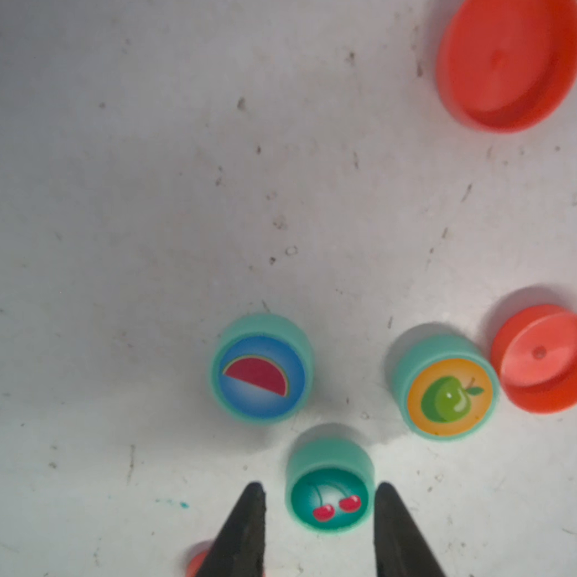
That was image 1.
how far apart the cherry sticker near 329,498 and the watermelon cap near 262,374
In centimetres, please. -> 4.1
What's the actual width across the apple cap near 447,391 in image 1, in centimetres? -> 2.5
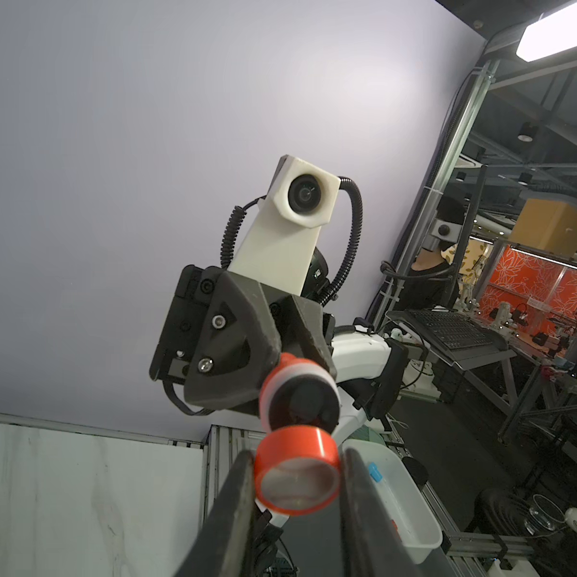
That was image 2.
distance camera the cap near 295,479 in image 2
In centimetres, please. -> 8.6
